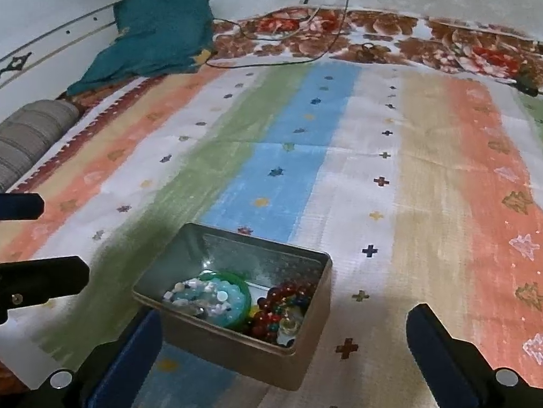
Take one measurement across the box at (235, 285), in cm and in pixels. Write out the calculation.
Real size ≈ 11.1 cm
Endpoints: (209, 361), (253, 237)
Size in pixels = √((253 - 209)² + (361 - 237)²) = 132 px
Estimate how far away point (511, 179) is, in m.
0.393
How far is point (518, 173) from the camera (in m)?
0.402
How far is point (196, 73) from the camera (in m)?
0.790
